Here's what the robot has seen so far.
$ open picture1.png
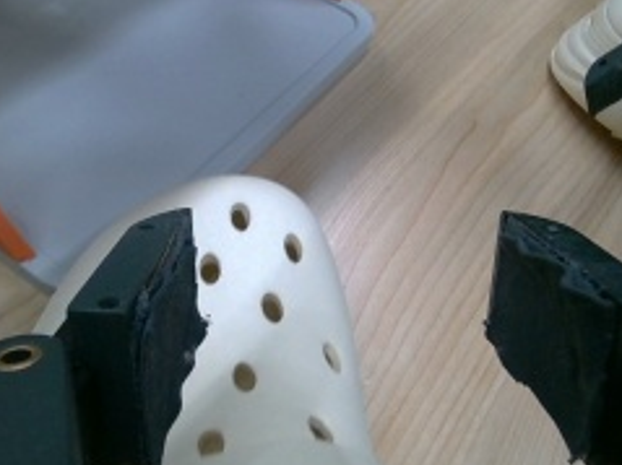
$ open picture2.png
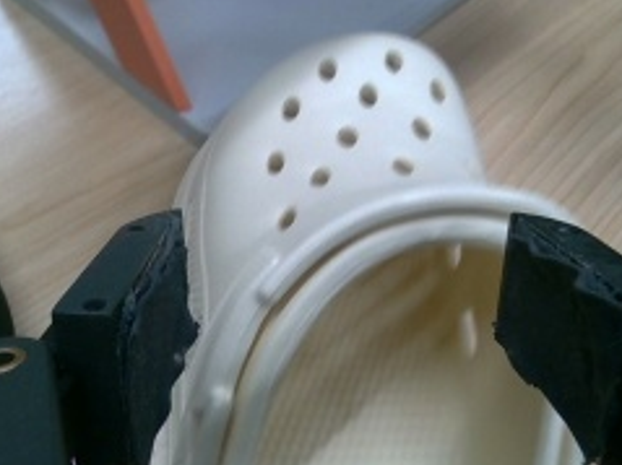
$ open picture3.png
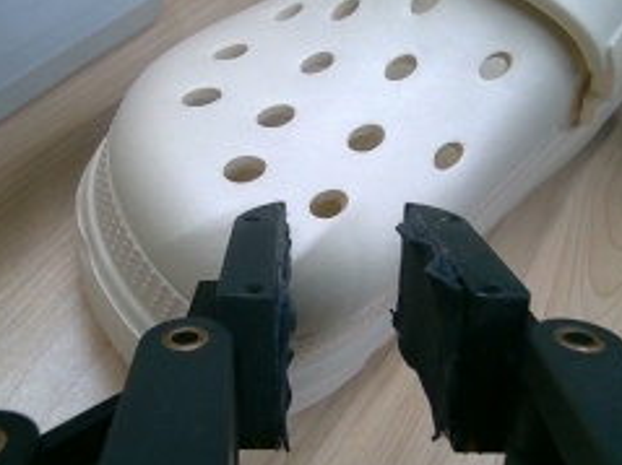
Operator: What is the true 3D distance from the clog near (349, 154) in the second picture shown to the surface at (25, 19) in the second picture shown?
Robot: ~20.3 cm.
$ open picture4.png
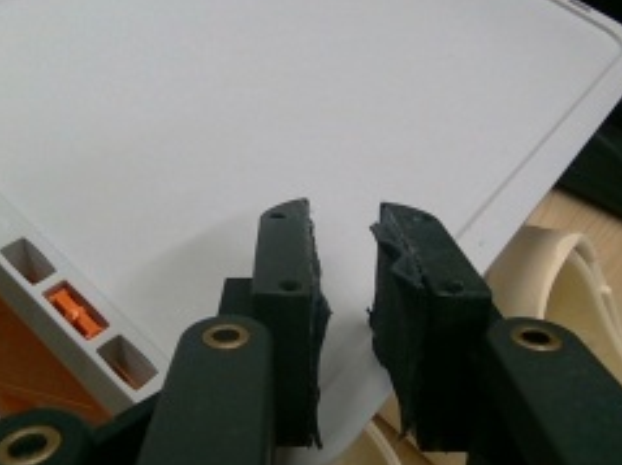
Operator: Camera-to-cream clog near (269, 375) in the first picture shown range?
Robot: ~14.1 cm.
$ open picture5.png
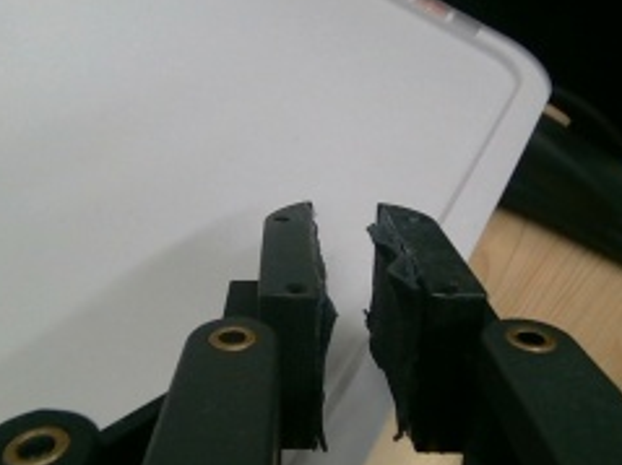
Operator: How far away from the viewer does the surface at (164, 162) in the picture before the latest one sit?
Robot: ~13.3 cm.
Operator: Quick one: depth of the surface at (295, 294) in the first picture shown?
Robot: ~16.0 cm.
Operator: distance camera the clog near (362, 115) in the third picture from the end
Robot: ~12.6 cm.
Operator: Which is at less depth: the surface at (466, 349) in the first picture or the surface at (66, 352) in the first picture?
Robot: The surface at (66, 352) in the first picture.
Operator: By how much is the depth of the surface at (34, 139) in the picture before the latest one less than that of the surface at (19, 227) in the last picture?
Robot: 2.5 cm.
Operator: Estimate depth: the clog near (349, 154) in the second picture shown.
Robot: ~17.3 cm.
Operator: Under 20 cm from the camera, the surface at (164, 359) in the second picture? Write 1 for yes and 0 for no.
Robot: 1
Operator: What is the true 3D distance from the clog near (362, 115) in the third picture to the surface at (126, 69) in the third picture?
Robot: ~12.5 cm.
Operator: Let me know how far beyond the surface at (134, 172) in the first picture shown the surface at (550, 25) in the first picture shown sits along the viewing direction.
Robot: ~14.2 cm.
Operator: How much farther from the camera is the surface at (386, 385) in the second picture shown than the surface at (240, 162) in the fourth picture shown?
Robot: 6.1 cm.
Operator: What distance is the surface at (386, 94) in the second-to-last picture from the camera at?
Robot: ~17.6 cm.
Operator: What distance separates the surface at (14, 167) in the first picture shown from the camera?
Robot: ~23.6 cm.
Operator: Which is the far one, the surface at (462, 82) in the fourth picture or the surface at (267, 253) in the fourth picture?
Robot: The surface at (462, 82) in the fourth picture.
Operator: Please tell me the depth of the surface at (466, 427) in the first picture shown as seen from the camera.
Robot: ~21.5 cm.
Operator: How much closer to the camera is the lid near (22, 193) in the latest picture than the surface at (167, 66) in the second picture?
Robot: 7.6 cm.
